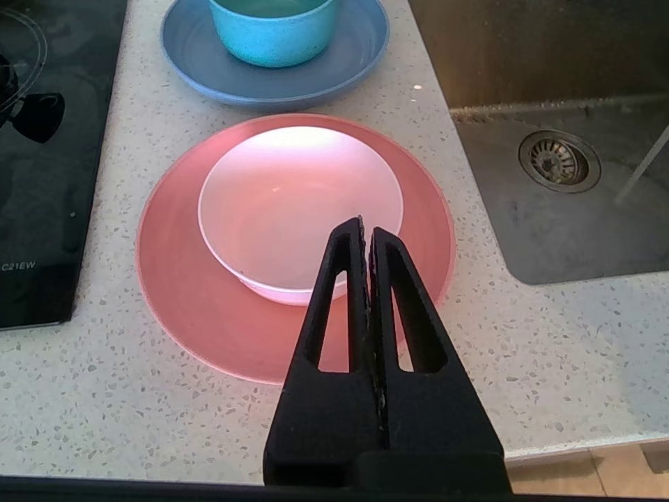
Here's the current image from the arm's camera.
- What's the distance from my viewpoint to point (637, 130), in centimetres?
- 64.8 cm.
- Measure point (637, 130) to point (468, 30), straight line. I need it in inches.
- 12.1 in.
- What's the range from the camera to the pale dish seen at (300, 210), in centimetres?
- 28.6 cm.
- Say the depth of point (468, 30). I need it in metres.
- 0.531 m.
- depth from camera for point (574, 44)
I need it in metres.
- 0.575 m.
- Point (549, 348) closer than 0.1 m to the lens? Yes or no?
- No.
